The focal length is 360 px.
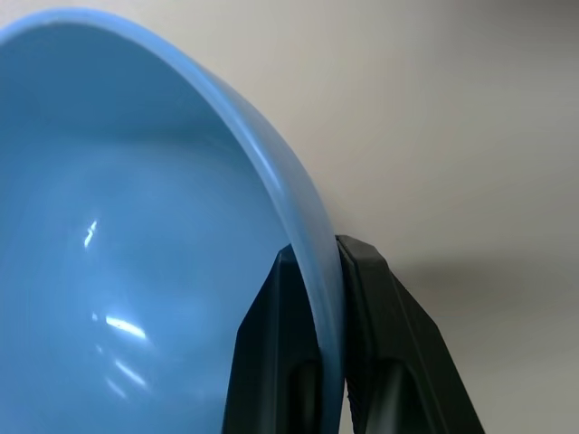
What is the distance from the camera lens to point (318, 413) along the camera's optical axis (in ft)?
0.201

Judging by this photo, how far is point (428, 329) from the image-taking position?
0.209ft

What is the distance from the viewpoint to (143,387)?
0.144m

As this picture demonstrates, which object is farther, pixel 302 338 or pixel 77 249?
pixel 77 249

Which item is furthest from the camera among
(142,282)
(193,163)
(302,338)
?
(142,282)

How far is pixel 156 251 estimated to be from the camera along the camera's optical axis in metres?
0.140

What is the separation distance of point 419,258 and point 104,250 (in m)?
0.125

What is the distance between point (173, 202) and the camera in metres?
0.129

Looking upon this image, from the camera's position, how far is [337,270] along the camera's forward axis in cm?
7.2

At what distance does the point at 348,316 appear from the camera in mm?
69

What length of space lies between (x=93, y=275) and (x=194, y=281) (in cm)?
4.8

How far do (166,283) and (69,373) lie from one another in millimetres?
57

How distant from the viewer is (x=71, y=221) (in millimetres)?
144

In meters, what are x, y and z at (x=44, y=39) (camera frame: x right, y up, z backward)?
(-0.051, 0.038, -0.074)

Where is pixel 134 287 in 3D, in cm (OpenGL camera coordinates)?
(-6.4, -2.8, -14.7)

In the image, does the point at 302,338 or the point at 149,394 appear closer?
the point at 302,338

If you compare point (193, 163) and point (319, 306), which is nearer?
point (319, 306)

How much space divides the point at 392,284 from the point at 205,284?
0.085 metres

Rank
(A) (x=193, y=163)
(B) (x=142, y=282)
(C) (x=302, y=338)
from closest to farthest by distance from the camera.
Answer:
1. (C) (x=302, y=338)
2. (A) (x=193, y=163)
3. (B) (x=142, y=282)

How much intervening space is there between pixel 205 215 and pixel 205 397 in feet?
0.232

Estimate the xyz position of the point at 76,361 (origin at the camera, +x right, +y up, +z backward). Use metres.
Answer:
(-0.089, -0.059, -0.147)

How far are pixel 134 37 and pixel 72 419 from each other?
0.150m

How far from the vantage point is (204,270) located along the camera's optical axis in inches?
5.26
